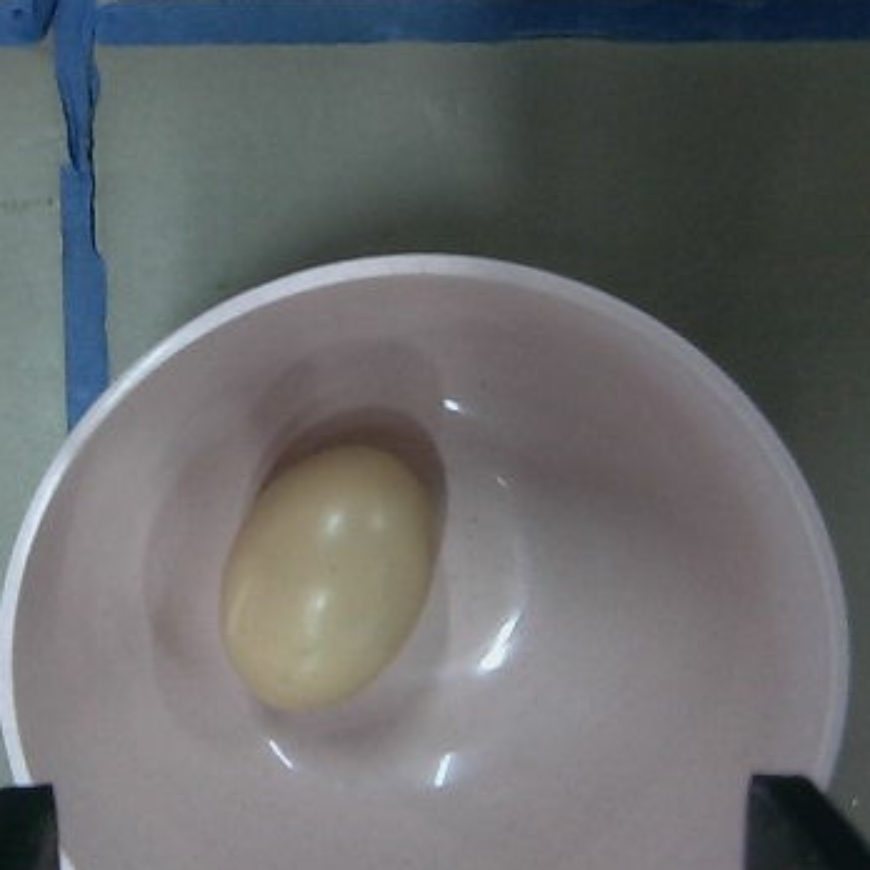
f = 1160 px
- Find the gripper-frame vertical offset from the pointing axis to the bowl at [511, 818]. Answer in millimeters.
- 44 millimeters down
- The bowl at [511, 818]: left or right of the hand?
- Right
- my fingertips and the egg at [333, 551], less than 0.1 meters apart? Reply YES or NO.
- YES
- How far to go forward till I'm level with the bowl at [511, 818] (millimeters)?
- ~89 millimeters
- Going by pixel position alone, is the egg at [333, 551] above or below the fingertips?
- Above
